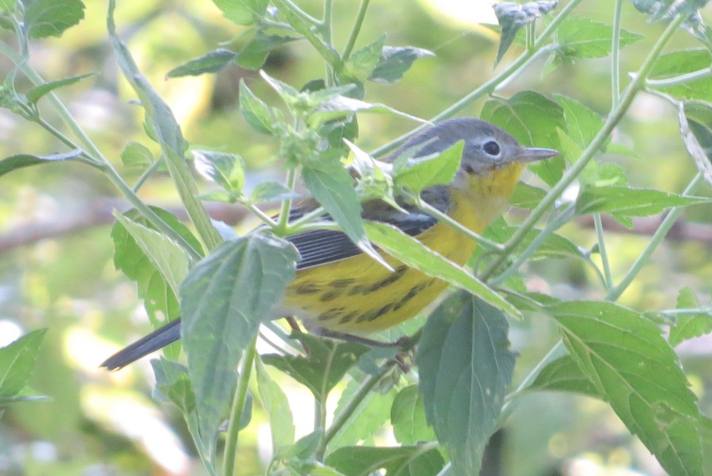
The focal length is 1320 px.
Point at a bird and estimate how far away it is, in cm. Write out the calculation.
Position in the image: (367, 281)
Edge pixels: (104, 367), (552, 149)
Apparent span = √((552 − 104)² + (367 − 149)²) = 498 px
Physical span ≈ 11.8 cm
Depth = focal length × physical span / apparent span = 1320 × 11.8 / 498 = 31.3 cm
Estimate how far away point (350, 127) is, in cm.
24.0
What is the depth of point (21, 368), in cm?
23.7
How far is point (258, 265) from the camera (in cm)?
20.1
